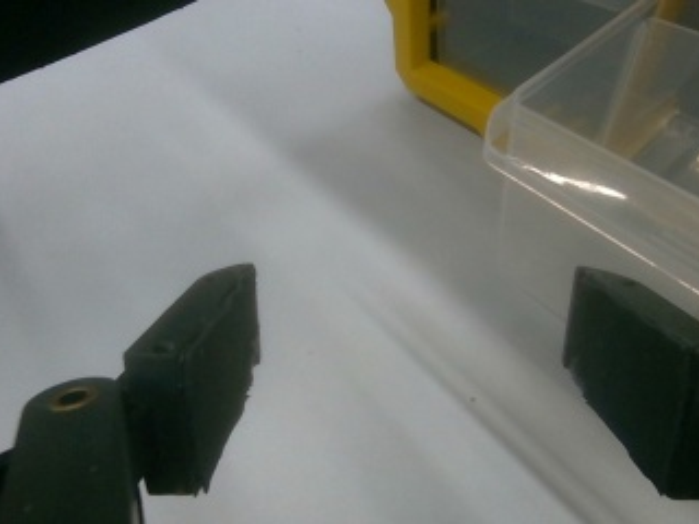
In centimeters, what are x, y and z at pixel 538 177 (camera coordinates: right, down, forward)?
(5.1, -2.3, 12.5)

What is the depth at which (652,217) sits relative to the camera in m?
0.106

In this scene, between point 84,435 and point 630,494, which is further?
point 630,494

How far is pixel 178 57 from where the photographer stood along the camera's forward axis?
36.5cm

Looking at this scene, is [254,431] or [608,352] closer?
[608,352]

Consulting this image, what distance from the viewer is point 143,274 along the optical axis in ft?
0.806

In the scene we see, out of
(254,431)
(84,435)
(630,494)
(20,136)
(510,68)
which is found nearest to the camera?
(84,435)

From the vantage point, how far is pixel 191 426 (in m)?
0.068

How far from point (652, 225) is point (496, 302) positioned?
10.4 cm

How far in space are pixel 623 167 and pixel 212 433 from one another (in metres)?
0.103

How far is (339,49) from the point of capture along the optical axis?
13.62 inches

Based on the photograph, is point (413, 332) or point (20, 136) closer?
point (413, 332)

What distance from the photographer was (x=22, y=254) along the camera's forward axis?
264 millimetres

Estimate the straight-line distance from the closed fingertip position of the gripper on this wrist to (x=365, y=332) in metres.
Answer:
0.100

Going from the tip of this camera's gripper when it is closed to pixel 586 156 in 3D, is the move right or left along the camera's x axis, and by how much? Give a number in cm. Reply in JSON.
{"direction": "right", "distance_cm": 4.5}

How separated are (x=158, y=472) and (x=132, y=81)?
0.353 metres

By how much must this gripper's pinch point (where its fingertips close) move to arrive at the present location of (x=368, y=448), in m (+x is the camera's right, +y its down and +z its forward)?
(-0.006, 0.064, 0.067)

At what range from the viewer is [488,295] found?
8.30 inches

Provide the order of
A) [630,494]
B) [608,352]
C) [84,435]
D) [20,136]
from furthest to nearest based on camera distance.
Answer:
[20,136] > [630,494] > [608,352] > [84,435]

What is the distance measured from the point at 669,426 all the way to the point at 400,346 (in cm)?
13.8

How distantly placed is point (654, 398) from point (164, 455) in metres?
0.074

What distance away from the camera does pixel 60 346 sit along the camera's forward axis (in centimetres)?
22.7

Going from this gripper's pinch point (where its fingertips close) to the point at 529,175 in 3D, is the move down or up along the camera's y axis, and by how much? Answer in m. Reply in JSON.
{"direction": "up", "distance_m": 0.030}

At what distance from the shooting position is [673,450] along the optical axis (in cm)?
6.7

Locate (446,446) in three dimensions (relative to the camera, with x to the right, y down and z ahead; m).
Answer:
(0.036, 0.069, 0.176)

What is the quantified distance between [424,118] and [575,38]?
10.2cm

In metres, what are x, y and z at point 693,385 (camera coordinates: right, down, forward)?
(0.048, 0.017, 0.064)
